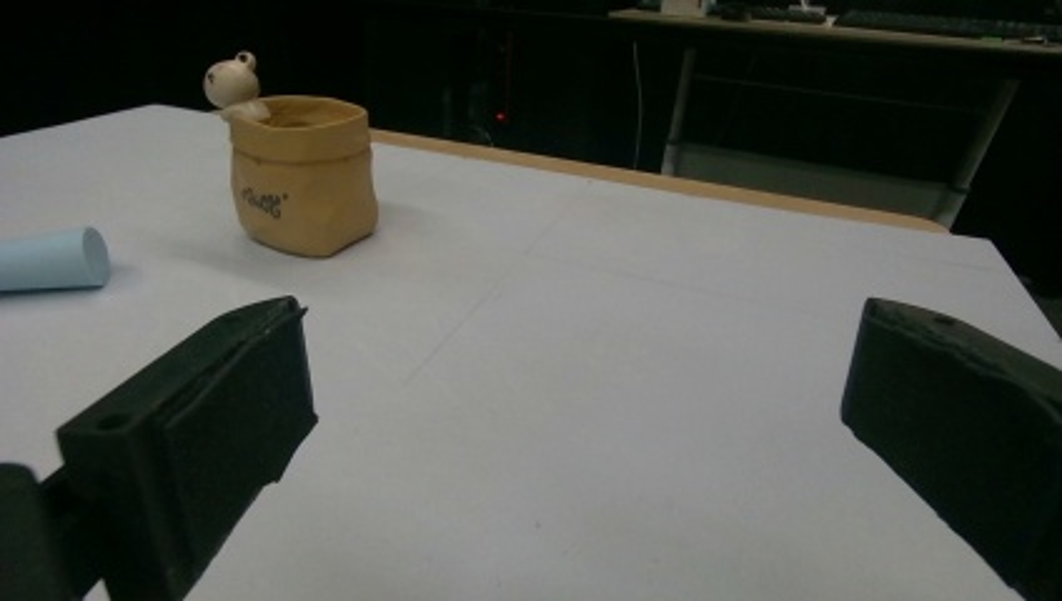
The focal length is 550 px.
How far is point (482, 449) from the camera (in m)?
0.20
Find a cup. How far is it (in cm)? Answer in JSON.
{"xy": [56, 259], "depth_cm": 26.4}
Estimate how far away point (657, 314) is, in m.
0.28
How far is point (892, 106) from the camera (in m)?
1.40
